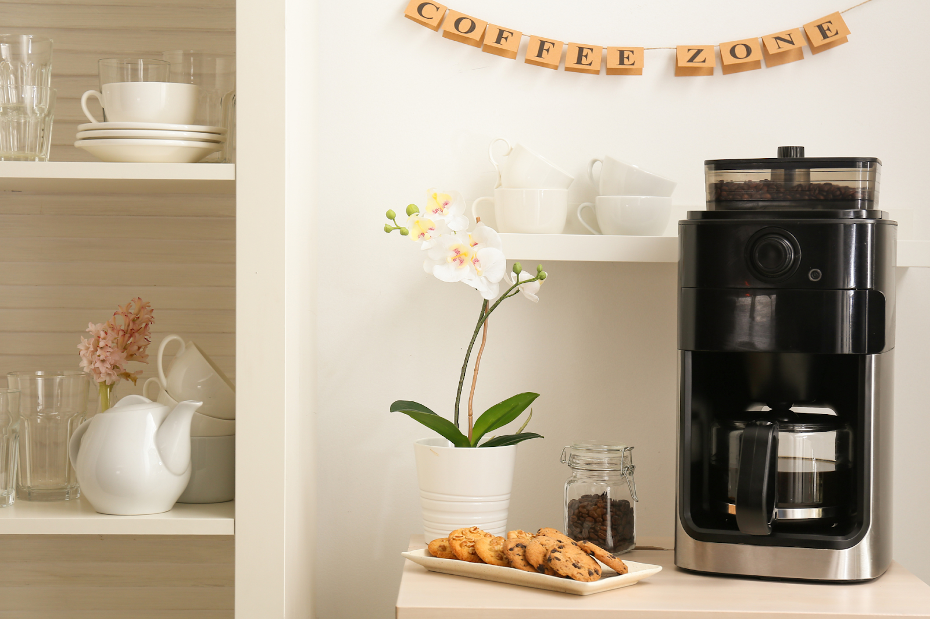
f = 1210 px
Q: How long is the black coffee maker physically?
1: 85.0 centimetres 2: 21.1 centimetres 3: 42.4 centimetres
A: 3
Q: how wide would u say the black coffee maker is
1: 111.8 centimetres 2: 20.8 centimetres 3: 36.5 centimetres 4: 63.9 centimetres
A: 2
Q: The length of the white saucer seen at (151,127) is what?
1: 25.5 centimetres 2: 8.2 centimetres 3: 14.4 centimetres 4: 4.6 centimetres
A: 3
Q: Which of the two, the stacked white plate seen at (151,142) or the white rectangular serving tray, is bigger when measured along its longest axis?
1: the stacked white plate 2: the white rectangular serving tray
A: 2
